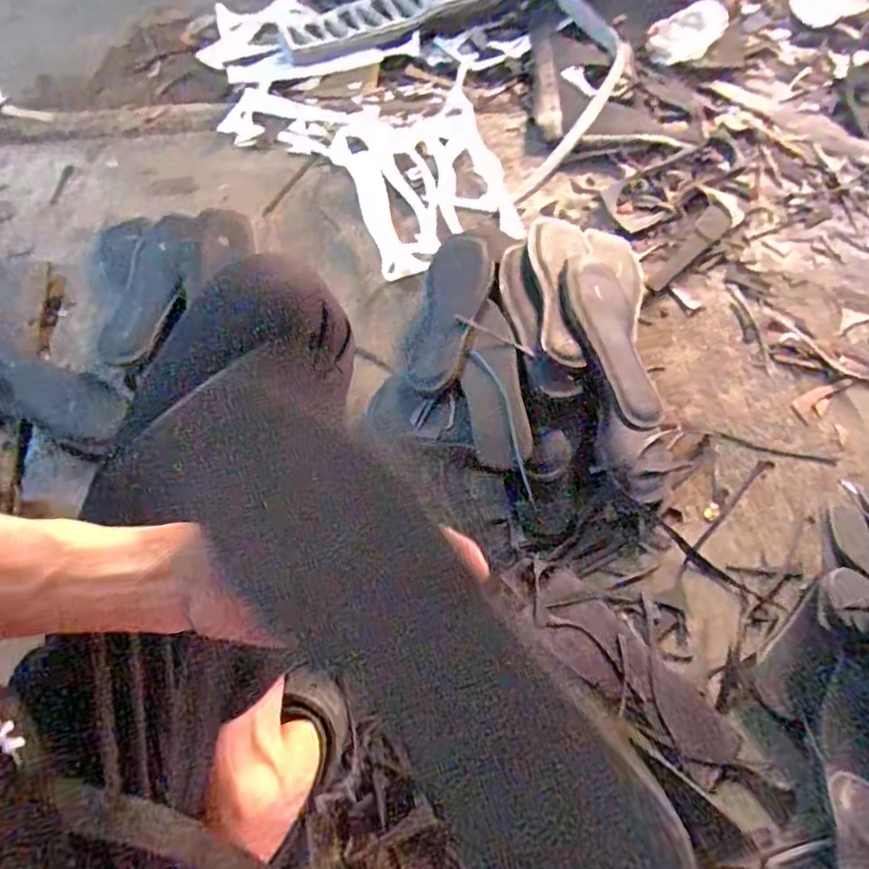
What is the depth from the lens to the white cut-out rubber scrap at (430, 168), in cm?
97.0
